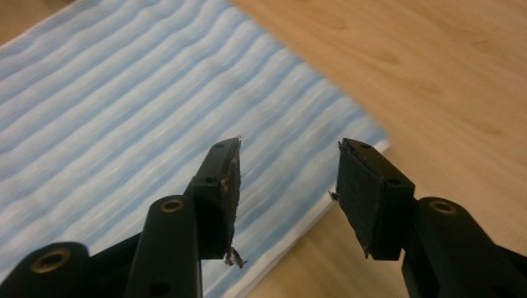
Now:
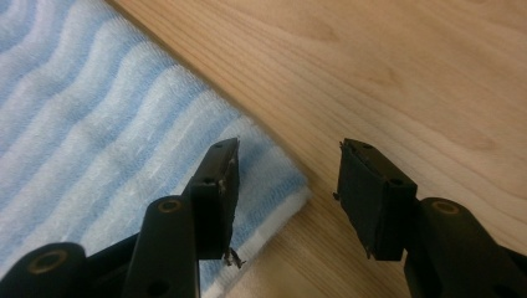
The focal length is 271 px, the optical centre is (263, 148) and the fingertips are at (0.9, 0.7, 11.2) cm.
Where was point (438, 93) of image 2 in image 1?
[464, 99]
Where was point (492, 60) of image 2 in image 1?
[496, 83]
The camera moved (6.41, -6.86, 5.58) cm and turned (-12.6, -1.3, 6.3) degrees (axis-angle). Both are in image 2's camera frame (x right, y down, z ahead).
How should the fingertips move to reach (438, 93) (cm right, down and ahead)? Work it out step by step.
In image 1: (464, 99)
Lens distortion: small
Corrected for the turn = (464, 99) rotated by (12.6, 1.3, -6.3) degrees = (479, 7)
Shift in y = 7 - 93 = -86 px
Pixels from centre = 7 - 148 = -141 px
Depth = (focal length · move down - pixels from centre · move ahead) / shift = (271 · (-6.86) - (-141) · 5.58) / (-86) = (-1859.06 - (-786.78)) / (-86) = -1072.28 / (-86) = 12.5 cm
Right of the camera = (x - centre x) · depth / focal length = (438 - 263) · 12.5 / 271 = 8.1 cm
Down from the camera = (y - centre y) · depth / focal length = (93 - 148) · 12.5 / 271 = -2.5 cm
Offset = (right, down, depth) - fingertips = (8.1, -2.5, 12.5) - (0.9, 0.7, 11.2) = (7.2, -3.2, 1.3) cm
Between the fingers? no
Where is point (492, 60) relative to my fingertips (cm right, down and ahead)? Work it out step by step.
In image 1: (496, 83)
Lens distortion: small
Corrected for the turn = (496, 83) rotated by (12.6, 1.3, -6.3) degrees = (517, -17)
Shift in y = -17 - 60 = -77 px
Pixels from centre = -17 - 148 = -165 px
Depth = (focal length · move down - pixels from centre · move ahead) / shift = (271 · (-6.86) - (-165) · 5.58) / (-77) = (-1859.06 - (-920.7)) / (-77) = -938.36 / (-77) = 12.2 cm
Right of the camera = (x - centre x) · depth / focal length = (492 - 263) · 12.2 / 271 = 10.3 cm
Down from the camera = (y - centre y) · depth / focal length = (60 - 148) · 12.2 / 271 = -4.0 cm
Offset = (right, down, depth) - fingertips = (10.3, -4.0, 12.2) - (0.9, 0.7, 11.2) = (9.4, -4.7, 1.0) cm
Between the fingers? no
